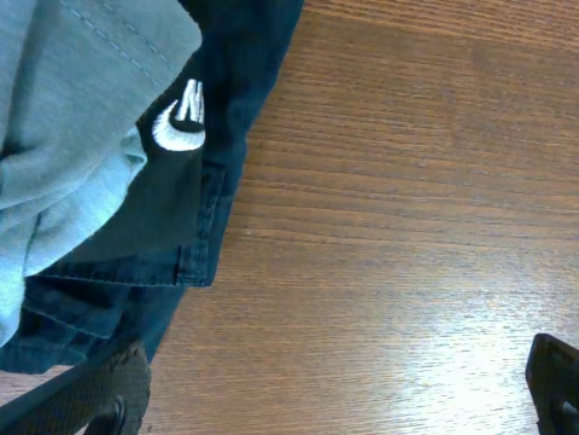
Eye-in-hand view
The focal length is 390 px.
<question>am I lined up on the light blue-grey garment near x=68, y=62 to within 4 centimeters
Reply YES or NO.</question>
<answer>NO</answer>
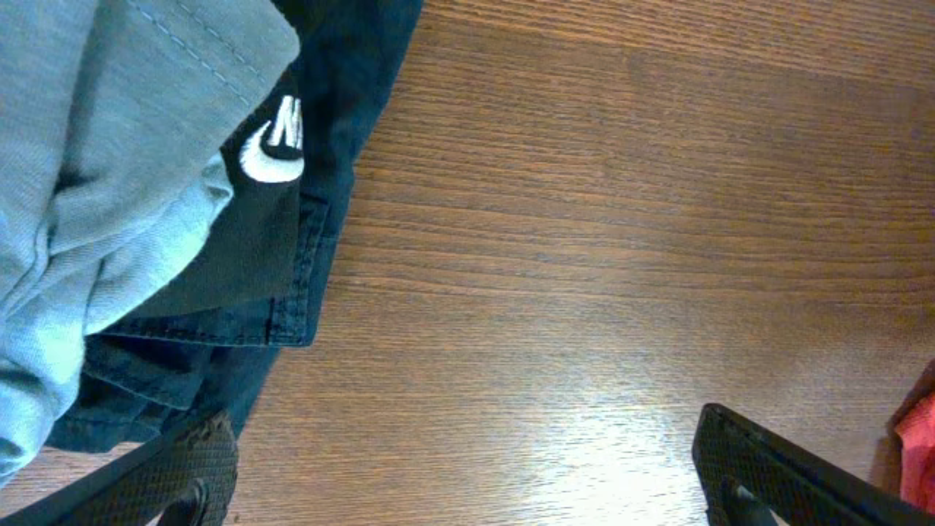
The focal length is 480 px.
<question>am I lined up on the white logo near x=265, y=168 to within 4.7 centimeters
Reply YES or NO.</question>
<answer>NO</answer>
